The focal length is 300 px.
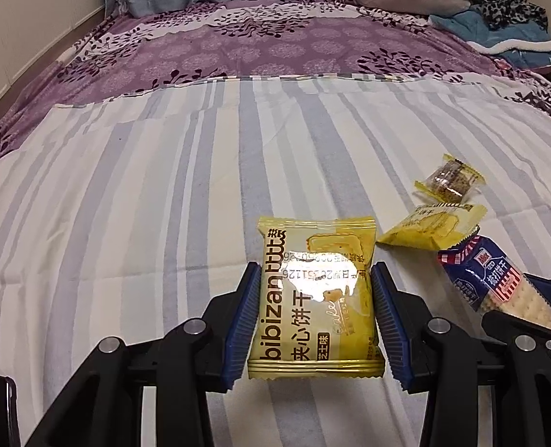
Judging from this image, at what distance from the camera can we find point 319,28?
2.610 feet

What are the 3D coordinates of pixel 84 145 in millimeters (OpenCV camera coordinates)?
(-285, -105, 362)

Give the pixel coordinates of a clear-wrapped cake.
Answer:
(451,179)

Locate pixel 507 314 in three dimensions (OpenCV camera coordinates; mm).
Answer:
(124, 54, 121)

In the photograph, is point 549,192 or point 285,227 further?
point 549,192

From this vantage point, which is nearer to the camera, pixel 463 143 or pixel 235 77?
pixel 463 143

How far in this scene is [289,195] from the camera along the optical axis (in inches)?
10.80

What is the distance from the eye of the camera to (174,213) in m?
0.269

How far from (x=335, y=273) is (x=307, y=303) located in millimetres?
17

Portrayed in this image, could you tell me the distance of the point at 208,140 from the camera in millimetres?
344

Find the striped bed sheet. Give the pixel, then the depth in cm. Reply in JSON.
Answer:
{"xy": [173, 194], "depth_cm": 28.5}

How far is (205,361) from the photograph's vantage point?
7.2 cm

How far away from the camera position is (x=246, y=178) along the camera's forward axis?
293mm

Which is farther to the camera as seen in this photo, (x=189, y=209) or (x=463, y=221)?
(x=189, y=209)

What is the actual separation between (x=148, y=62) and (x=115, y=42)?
339 millimetres

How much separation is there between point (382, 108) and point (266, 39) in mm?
531

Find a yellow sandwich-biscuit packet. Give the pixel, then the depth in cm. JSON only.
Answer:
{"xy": [318, 305], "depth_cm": 11.1}

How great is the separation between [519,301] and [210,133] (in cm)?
35.7

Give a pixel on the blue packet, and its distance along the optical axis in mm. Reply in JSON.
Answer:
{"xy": [497, 286], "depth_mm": 134}

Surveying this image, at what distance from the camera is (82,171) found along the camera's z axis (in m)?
0.322

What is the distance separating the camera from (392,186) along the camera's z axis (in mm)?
273
